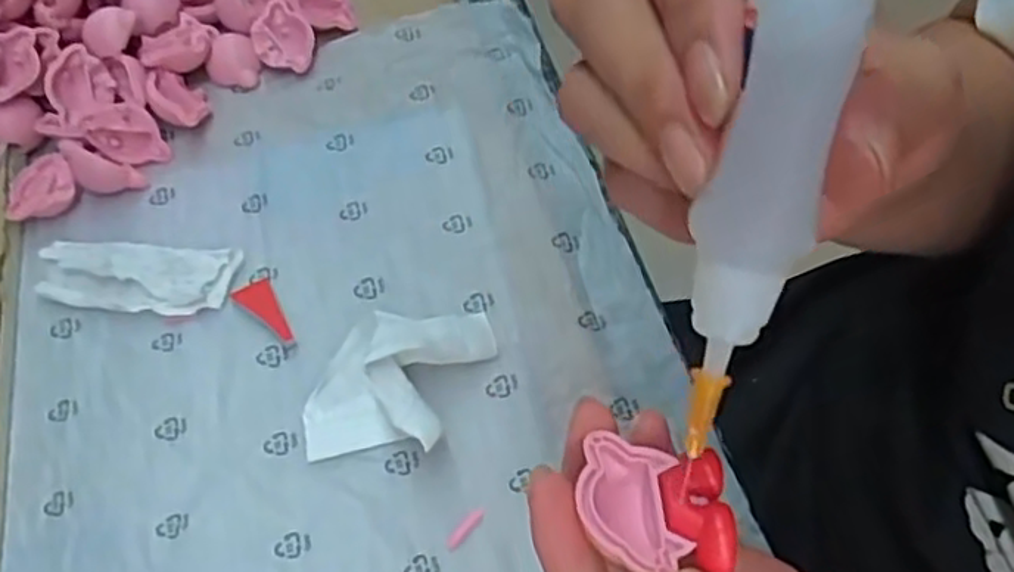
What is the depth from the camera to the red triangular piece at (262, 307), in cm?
35.1
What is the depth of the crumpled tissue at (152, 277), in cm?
36.5
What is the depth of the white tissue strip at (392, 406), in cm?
32.0
